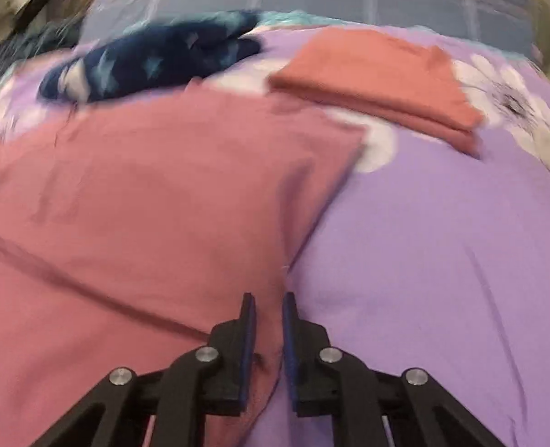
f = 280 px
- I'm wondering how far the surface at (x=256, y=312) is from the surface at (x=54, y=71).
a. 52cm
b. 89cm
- a
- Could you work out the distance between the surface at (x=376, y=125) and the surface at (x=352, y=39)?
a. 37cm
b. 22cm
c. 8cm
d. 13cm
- b
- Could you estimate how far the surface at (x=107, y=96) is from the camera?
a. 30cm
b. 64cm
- a
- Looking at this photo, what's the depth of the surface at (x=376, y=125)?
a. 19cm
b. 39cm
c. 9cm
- a
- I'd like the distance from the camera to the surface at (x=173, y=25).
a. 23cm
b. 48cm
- a
